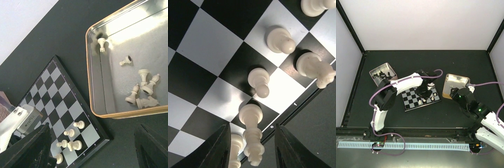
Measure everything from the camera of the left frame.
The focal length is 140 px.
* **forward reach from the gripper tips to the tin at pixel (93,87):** 149 mm
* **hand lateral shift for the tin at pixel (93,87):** right: 4 mm
